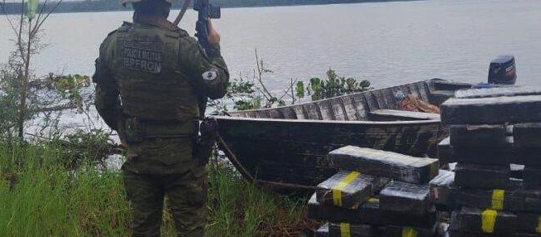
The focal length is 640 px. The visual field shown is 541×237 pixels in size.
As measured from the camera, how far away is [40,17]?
8.10 m

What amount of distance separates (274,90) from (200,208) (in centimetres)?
1493

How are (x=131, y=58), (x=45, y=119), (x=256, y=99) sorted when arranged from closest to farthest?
(x=131, y=58) → (x=45, y=119) → (x=256, y=99)

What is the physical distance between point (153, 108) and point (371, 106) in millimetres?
5703

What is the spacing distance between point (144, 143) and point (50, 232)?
4.29ft

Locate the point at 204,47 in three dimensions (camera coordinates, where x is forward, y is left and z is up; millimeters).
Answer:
(4605, 472, 508)

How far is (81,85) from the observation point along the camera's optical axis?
13.6m

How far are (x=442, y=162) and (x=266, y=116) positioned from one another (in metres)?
3.23

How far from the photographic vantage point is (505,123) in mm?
4007

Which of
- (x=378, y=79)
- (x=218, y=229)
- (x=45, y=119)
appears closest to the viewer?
(x=218, y=229)

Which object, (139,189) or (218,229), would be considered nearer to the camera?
(139,189)

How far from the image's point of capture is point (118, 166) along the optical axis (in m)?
7.97

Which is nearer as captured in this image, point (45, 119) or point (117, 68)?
point (117, 68)

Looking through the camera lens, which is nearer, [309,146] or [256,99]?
[309,146]

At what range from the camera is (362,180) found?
15.0ft

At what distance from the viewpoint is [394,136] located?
6.63 meters

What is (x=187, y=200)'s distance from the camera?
14.6 ft

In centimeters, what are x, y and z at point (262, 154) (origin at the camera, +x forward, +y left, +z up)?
(670, 8, -37)

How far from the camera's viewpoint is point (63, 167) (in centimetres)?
638

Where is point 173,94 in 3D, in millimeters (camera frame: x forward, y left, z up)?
(4272, 645, 163)

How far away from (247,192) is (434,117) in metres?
2.90

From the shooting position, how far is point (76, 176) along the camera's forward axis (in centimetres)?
649

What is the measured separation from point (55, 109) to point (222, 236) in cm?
410
